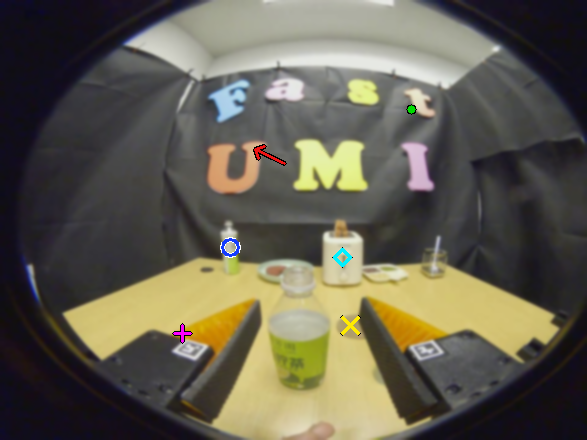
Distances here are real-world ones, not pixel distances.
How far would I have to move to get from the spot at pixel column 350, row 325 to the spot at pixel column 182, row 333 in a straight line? Around 33.7 centimeters.
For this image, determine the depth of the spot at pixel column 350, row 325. Around 31.9 centimeters.
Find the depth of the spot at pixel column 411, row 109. Around 82.0 centimeters.
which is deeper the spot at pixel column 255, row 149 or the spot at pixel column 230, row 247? The spot at pixel column 255, row 149.
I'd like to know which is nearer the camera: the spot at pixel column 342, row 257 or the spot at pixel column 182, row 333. The spot at pixel column 182, row 333.
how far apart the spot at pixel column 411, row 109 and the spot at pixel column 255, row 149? Around 94.4 centimeters.
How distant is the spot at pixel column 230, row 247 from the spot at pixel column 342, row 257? Around 36.7 centimeters.
